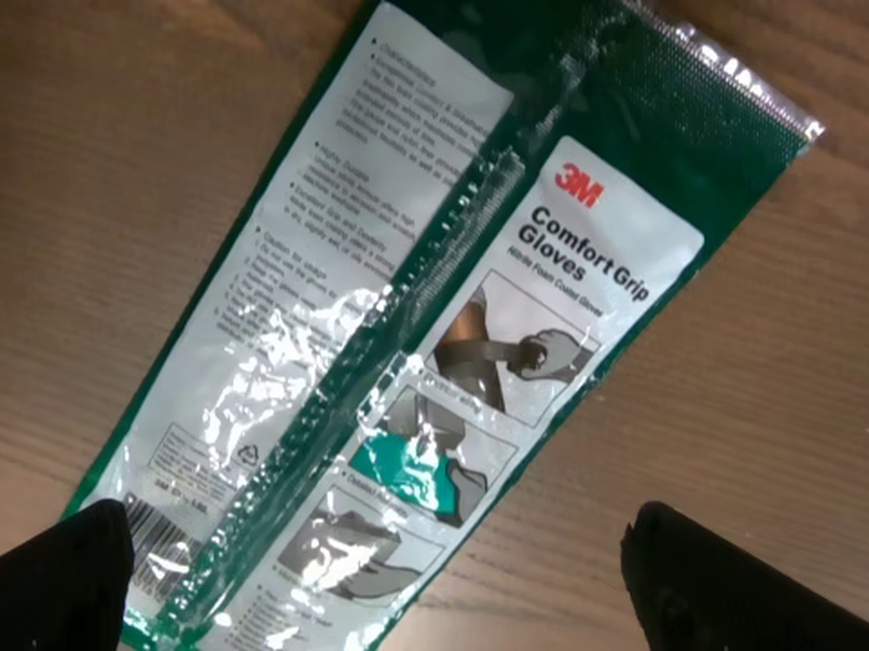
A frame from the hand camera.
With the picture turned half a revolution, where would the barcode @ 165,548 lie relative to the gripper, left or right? Right
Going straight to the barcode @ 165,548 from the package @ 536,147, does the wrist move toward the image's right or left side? Left
